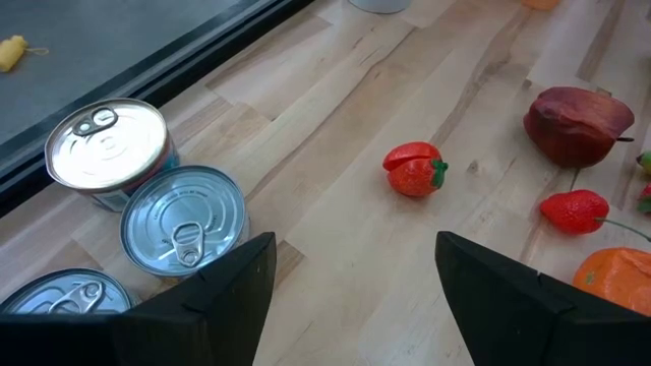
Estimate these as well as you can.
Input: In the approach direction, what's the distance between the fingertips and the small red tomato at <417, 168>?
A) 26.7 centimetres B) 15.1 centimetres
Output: B)
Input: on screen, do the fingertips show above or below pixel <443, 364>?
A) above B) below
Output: A)
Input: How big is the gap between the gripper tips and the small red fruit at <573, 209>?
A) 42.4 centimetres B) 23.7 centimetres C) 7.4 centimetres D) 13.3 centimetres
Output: B)
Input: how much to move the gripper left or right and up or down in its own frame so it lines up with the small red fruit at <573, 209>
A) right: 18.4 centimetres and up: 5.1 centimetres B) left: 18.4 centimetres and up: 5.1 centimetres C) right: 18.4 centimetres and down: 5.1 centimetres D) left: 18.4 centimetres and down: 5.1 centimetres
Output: C)
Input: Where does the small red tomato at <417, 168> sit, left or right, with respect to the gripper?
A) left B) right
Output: B)
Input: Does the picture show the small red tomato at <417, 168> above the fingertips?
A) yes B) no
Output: A)
